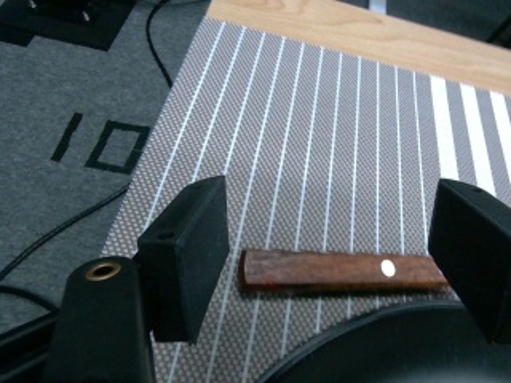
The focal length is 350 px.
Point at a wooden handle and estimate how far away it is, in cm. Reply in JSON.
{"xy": [273, 270], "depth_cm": 13.5}
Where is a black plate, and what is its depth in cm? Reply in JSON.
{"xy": [414, 342], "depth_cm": 12.1}
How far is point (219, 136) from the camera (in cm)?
17.6
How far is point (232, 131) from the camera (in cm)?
17.9
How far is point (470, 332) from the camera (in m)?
0.12
